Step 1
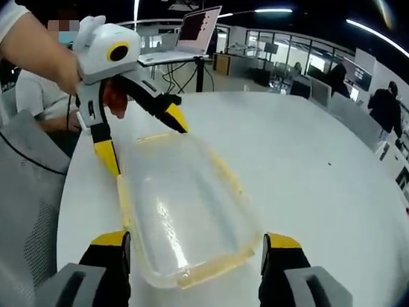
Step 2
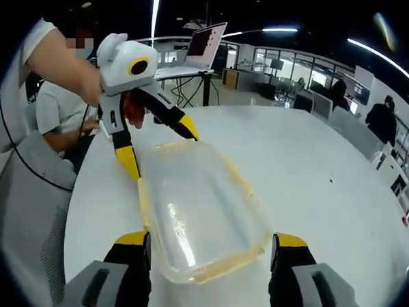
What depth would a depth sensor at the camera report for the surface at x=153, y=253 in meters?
Roughly 0.134 metres.
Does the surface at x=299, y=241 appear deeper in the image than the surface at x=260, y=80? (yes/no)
no
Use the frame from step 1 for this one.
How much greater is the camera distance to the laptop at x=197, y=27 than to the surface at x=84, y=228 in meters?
My estimate is 0.391 metres.
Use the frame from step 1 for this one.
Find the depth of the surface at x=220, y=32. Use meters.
That's 4.713 metres.
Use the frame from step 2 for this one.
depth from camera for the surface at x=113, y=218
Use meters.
0.177 metres, roughly.
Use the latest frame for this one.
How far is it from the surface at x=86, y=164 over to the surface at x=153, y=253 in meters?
I'd say 0.288 metres.
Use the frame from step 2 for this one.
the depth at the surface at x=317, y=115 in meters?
1.574 metres, roughly.
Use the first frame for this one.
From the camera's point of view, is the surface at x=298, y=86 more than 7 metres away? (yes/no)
no
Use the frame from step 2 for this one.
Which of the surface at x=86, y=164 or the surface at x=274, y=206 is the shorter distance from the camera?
Should be the surface at x=274, y=206.
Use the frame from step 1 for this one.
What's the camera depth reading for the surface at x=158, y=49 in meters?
The depth is 4.546 metres.
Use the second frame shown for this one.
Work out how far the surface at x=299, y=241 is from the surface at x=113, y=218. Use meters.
0.242 metres
